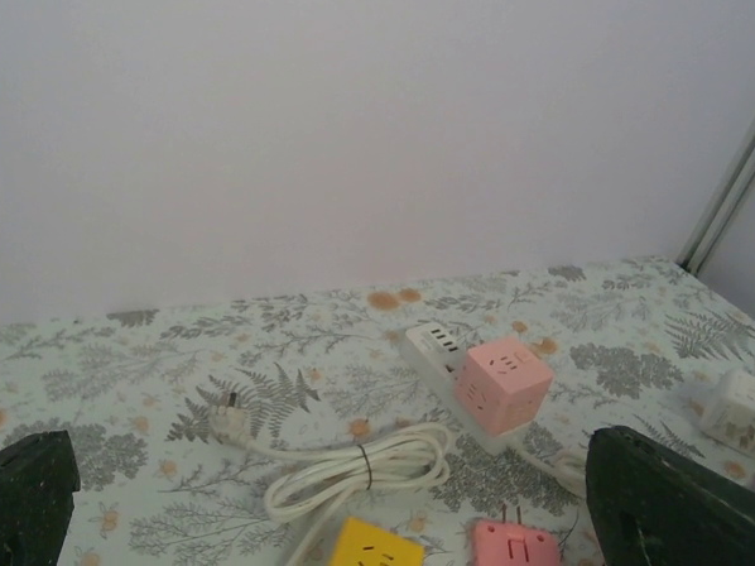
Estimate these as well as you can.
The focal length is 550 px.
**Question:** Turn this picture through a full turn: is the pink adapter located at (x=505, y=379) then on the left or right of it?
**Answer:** Right

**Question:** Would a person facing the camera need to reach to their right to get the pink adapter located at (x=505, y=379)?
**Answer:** No

